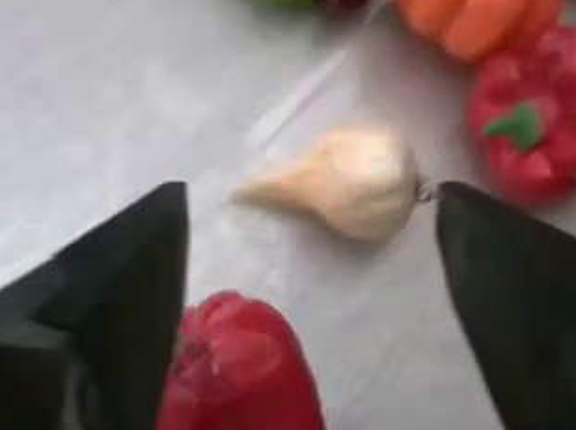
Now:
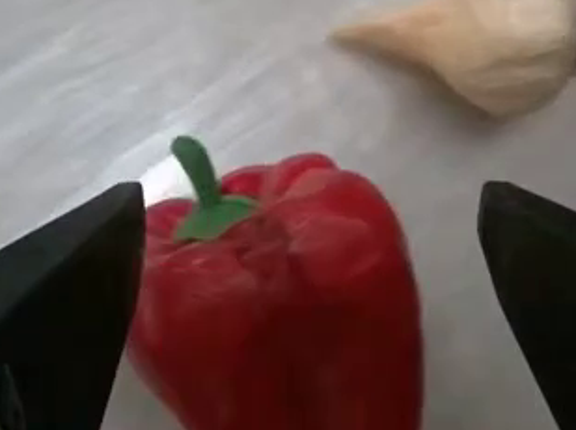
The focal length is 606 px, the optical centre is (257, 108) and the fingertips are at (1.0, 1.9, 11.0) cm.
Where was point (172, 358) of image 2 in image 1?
out of view
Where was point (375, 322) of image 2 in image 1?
[283, 409]
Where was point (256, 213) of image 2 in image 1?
[187, 340]
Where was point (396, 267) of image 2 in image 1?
[295, 365]
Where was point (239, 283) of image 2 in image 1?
[181, 394]
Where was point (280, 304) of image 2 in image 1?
[212, 403]
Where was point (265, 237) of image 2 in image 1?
[195, 357]
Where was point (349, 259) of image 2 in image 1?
[259, 361]
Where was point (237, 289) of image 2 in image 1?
[180, 398]
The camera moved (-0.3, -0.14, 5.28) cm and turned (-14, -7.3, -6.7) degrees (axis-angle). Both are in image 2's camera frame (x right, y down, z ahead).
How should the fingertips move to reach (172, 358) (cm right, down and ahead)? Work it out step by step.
Same point in image 1: out of view, so can't triangulate
Estimated depth ~ 11.7 cm
Right of the camera = (x - centre x) * depth / focal length = (172 - 257) * 11.7 / 606 = -1.6 cm
Down from the camera = (y - centre y) * depth / focal length = (358 - 108) * 11.7 / 606 = 4.8 cm
From the fingertips = (right, down, depth) - fingertips = (-1.6, 4.8, 11.7) - (1.0, 1.9, 11.0) = (-2.6, 2.9, 0.7) cm
If I closed now, would that point be between the fingertips? no
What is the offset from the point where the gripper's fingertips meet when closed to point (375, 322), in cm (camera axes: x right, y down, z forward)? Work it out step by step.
Same point in image 1: (283, 409)
Lens distortion: small
Corrected for the turn = (283, 409) rotated by (14, 7.3, 6.7) degrees = (331, 249)
Disparity in y = 249 - 322 = -73 px
Pixels from centre = 249 - 108 = 141 px
Depth = (focal length * move down - pixels from centre * move ahead) / disparity = (606 * (-0.14) - 141 * 5.28) / (-73) = (-84.84 - 744.48) / (-73) = -829.32 / (-73) = 11.4 cm
Right of the camera = (x - centre x) * depth / focal length = (375 - 257) * 11.4 / 606 = 2.2 cm
Down from the camera = (y - centre y) * depth / focal length = (322 - 108) * 11.4 / 606 = 4.0 cm
From the fingertips = (right, down, depth) - fingertips = (2.2, 4.0, 11.4) - (1.0, 1.9, 11.0) = (1.2, 2.1, 0.4) cm
If I closed now, would that point be between the fingertips? no
